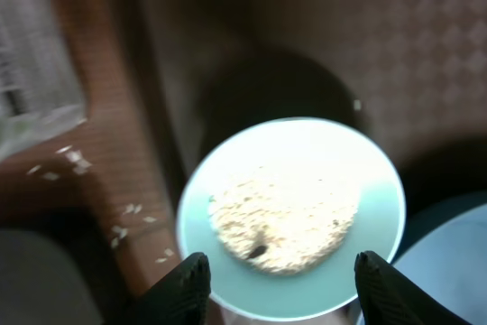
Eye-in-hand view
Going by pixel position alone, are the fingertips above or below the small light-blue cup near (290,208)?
In the frame, the fingertips are below the small light-blue cup near (290,208).
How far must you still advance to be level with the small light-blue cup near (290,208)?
8.3 cm from the fingertips.
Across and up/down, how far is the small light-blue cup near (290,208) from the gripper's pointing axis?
You'd move 0.5 cm right and 3.5 cm down.
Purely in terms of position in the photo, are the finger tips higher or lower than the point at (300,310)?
The finger tips are higher in the photo.
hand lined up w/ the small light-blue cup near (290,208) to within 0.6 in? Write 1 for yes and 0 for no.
0
